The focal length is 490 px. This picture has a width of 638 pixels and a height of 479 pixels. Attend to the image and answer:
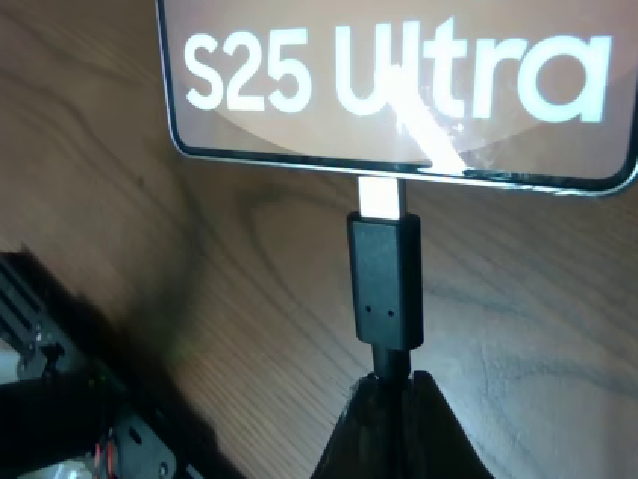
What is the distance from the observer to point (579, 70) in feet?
0.192

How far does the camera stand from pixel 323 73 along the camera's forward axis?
77mm

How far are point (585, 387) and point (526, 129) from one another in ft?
0.711

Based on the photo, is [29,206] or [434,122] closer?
[434,122]

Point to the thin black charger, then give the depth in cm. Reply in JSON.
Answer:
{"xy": [385, 287], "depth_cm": 8.8}

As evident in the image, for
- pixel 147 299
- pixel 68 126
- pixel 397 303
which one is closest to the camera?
pixel 397 303

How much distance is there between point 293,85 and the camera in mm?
80

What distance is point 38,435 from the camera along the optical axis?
34.7 cm

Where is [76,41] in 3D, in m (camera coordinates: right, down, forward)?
(-0.236, -0.195, 0.511)

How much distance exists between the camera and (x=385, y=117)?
0.073 m

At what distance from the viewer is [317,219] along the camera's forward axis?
331 mm

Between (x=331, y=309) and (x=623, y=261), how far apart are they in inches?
6.82

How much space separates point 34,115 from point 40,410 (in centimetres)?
32.4

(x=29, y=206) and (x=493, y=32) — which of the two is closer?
(x=493, y=32)

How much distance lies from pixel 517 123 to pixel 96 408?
402mm

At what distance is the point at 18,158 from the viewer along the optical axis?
21.80 inches

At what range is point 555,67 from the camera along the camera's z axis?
2.35 inches

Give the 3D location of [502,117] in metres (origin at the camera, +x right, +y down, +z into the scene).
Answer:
(0.025, -0.017, 0.065)
